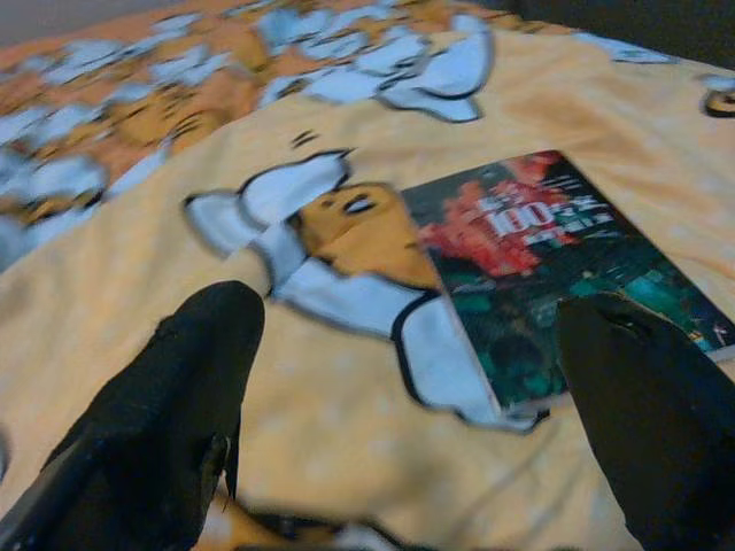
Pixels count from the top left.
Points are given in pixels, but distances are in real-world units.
How far off is pixel (x=136, y=379) from pixel (x=180, y=328)? -> 14 mm.
What's the camera's distance to pixel (x=548, y=468)? -> 205 mm.
Please report the distance between the lens and pixel (x=586, y=134). -> 375 mm.
Which sits in front relative to the camera, pixel (x=450, y=437) or pixel (x=407, y=119)? -> Pixel (x=450, y=437).
Distance, pixel (x=146, y=356) to pixel (x=450, y=437)? -> 168 mm.
How far is pixel (x=180, y=328) from where the picture was taken? -> 78 mm.
From this vantage point, how far off is pixel (x=146, y=356)? -> 71 mm.
Along the viewing direction, how far away is pixel (x=136, y=379)? -> 65 mm.
